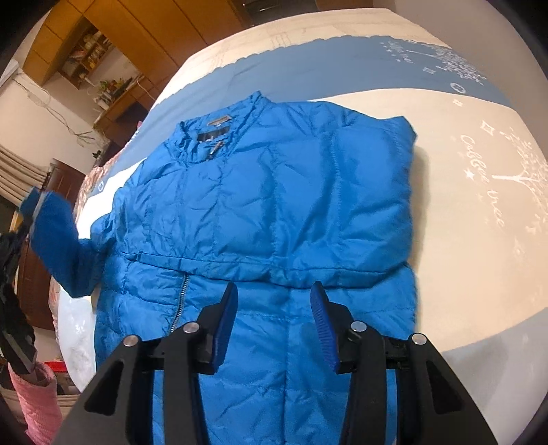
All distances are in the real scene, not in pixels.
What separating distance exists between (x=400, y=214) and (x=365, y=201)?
1.27 inches

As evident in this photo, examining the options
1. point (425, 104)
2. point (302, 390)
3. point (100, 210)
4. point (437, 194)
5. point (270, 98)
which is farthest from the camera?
point (100, 210)

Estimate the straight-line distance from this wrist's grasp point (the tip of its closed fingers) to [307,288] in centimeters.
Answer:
5.4

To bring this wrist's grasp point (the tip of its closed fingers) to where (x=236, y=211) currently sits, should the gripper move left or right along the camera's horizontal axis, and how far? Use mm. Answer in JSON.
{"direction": "left", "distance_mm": 41}

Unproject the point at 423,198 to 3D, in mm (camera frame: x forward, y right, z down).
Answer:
(172, 152, -33)

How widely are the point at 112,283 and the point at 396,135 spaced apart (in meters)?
0.437

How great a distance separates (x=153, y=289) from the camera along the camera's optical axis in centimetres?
22.7

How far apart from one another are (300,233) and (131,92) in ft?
8.157

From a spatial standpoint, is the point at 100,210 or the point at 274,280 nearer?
the point at 274,280

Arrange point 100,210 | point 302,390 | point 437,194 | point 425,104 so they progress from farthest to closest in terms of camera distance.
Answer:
point 100,210, point 425,104, point 437,194, point 302,390

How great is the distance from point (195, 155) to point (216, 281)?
20.6 centimetres

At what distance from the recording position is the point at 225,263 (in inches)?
8.18

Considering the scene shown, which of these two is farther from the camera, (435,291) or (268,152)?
(268,152)

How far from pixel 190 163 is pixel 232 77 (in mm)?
284

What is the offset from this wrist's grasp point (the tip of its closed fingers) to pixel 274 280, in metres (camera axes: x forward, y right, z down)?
(0.056, -0.001, 0.007)

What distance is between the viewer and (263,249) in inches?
7.91

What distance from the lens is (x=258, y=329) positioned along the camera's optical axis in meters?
0.167

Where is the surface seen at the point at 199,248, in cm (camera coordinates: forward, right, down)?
(22.6, -8.3, 1.9)

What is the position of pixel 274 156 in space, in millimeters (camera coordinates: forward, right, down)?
(235, 1, -87)

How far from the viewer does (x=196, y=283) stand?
21.5 centimetres

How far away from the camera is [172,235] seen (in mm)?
249

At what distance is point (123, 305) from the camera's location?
0.774ft

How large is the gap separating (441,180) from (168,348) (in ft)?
0.867

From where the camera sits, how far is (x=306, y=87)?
290mm

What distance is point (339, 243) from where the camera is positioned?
0.568 ft

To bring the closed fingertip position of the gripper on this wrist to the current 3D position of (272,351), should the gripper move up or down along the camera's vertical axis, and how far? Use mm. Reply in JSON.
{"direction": "down", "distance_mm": 63}

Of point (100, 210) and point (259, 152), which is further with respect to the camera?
point (100, 210)
